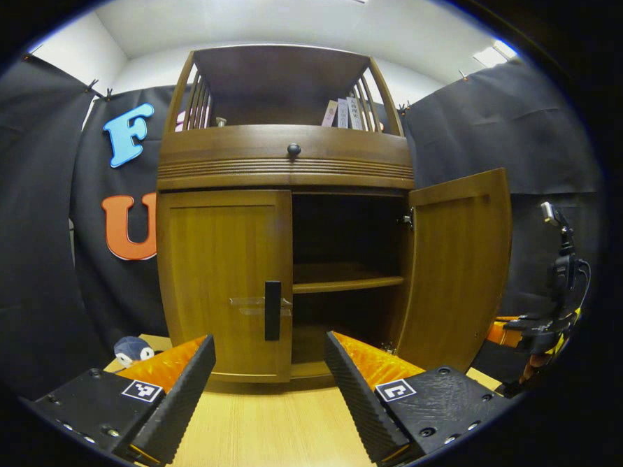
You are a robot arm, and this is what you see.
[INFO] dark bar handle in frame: Yes.
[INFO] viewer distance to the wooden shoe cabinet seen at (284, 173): 41 cm.
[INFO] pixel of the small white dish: Not in frame.
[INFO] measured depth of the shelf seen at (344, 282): 47 cm.
